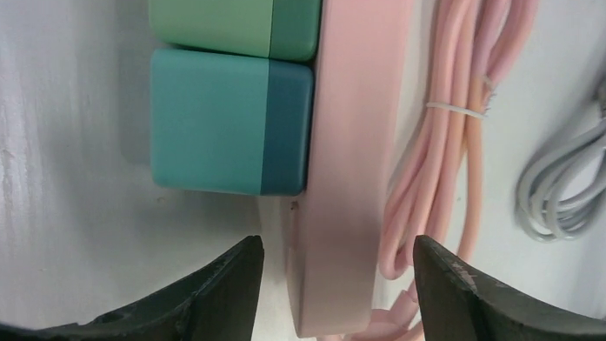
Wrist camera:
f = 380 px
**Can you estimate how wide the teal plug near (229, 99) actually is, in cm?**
Maybe 4.4 centimetres.

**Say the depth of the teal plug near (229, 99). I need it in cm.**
10.6 centimetres, roughly.

